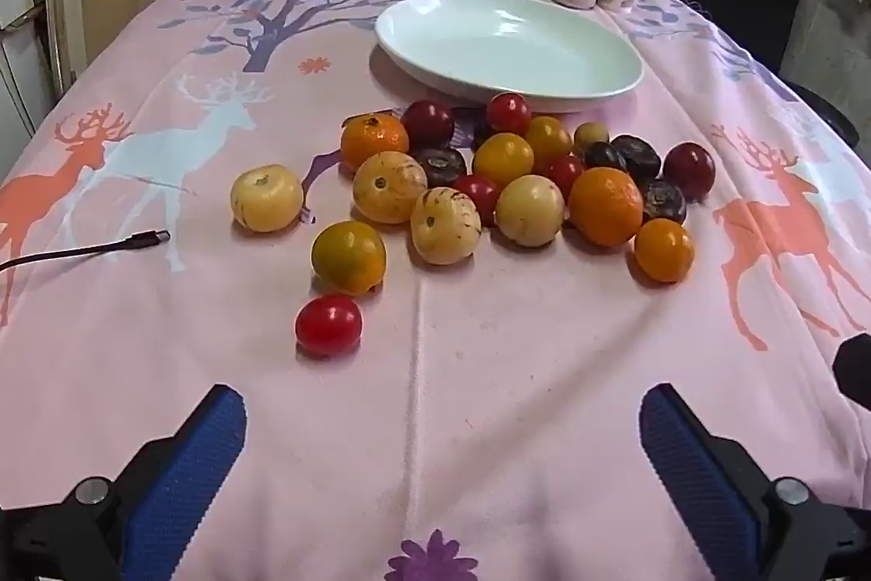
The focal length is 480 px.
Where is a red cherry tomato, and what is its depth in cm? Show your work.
Position in the image: (329, 321)
Endpoints: (295, 325), (362, 325)
Apparent span = 362 - 295 = 67 px
Physical span ≈ 3.1 cm
Distance = focal length * physical span / apparent span = 480 * 3.1 / 67 = 22.2 cm
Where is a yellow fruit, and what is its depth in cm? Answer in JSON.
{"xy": [268, 198], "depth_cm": 25.8}
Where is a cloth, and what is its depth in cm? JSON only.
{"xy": [441, 512], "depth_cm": 17.0}
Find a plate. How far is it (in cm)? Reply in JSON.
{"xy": [472, 46], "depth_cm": 45.5}
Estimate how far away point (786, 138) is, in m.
0.395
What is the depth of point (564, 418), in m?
0.201
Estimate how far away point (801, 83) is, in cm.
132.9
